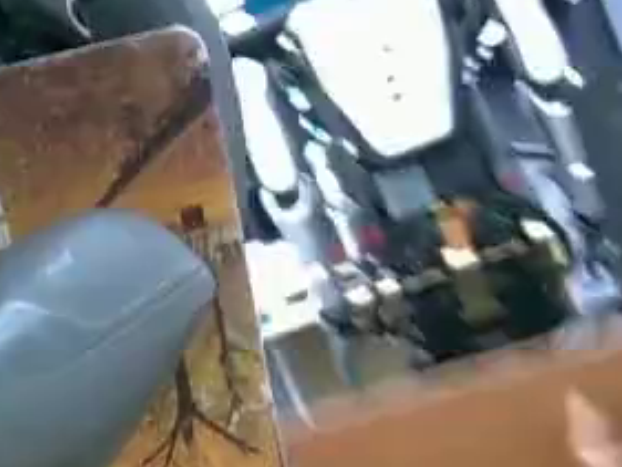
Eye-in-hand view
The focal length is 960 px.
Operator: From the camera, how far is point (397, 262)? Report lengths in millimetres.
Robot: 2407
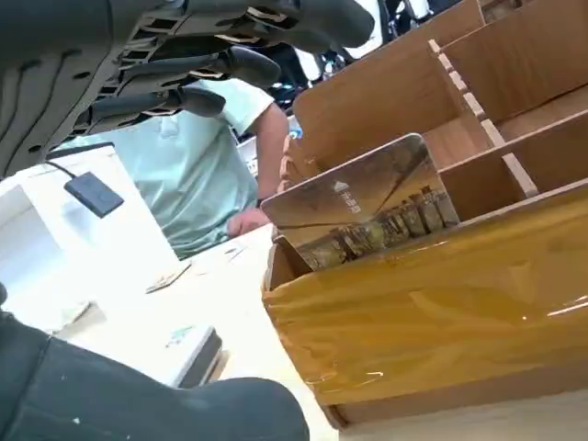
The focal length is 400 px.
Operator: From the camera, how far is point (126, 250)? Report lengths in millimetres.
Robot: 655
